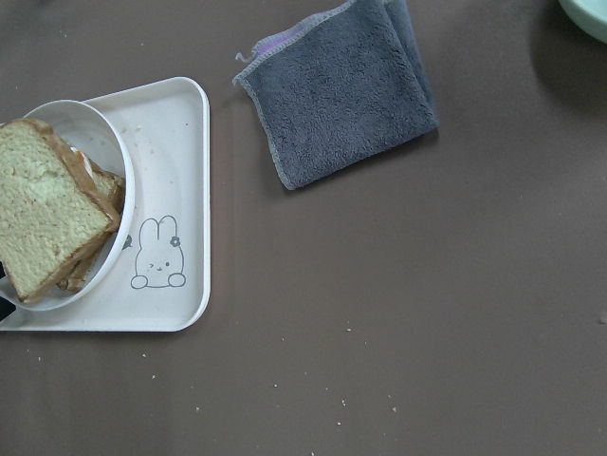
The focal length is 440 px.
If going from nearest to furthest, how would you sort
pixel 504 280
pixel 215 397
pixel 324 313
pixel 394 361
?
pixel 504 280 → pixel 394 361 → pixel 324 313 → pixel 215 397

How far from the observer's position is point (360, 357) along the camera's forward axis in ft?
1.025

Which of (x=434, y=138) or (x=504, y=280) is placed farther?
(x=434, y=138)

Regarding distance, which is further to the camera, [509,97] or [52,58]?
[52,58]

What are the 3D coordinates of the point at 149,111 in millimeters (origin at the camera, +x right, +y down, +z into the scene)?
(-147, -109, 415)

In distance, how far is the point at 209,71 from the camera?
0.395 m

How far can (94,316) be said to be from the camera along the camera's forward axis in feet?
1.341

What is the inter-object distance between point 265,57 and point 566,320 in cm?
28.8

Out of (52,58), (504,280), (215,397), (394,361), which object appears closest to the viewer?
(504,280)

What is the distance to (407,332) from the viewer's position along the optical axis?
0.302m

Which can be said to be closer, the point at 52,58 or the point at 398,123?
the point at 398,123

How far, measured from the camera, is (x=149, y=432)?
0.373 m

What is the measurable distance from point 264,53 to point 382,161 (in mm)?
134

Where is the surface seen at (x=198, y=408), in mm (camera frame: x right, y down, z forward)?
(-87, 148, 359)

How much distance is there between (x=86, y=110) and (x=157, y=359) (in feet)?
0.797

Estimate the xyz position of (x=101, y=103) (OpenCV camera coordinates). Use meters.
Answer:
(-0.201, -0.122, 0.434)

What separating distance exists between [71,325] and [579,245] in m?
0.423

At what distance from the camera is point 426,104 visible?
302 mm

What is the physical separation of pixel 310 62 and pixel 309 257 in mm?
153

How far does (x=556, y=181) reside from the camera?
278 mm

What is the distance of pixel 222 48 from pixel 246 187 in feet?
0.433

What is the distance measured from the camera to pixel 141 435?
1.233 ft

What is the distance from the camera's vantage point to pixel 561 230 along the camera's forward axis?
0.274m
